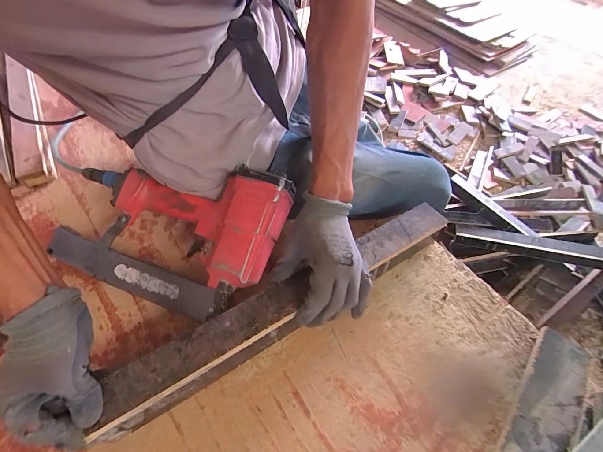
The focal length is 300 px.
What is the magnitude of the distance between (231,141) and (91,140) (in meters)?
0.414

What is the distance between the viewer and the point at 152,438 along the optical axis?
1.103ft

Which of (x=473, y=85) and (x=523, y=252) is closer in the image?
(x=523, y=252)

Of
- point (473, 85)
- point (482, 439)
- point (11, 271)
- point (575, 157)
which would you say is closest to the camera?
point (11, 271)

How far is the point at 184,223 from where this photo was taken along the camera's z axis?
0.505 meters

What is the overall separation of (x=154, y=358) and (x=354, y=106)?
1.210ft

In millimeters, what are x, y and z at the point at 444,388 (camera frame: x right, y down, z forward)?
(178, 203, 371)

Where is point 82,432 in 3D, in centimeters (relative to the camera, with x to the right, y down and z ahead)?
(-21.2, 19.9, 28.8)

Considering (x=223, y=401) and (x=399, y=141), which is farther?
(x=399, y=141)

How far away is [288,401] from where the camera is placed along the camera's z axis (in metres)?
0.360

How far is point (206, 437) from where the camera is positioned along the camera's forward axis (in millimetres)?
338

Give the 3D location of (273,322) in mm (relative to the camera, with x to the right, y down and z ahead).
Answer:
(-33, 115, 353)

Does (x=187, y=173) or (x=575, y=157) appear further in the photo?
(x=575, y=157)

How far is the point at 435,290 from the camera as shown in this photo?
1.464 feet

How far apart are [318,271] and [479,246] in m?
1.017

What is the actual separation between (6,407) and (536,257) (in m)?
1.348

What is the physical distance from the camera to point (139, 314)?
418 millimetres

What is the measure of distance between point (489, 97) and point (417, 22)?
2.878 ft

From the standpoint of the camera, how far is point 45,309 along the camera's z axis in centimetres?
27.4

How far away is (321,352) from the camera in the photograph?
393 millimetres

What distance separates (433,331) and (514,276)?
91.4 cm

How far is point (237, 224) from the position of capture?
384 mm

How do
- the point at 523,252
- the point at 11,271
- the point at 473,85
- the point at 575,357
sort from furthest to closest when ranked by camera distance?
the point at 473,85 > the point at 523,252 > the point at 575,357 > the point at 11,271
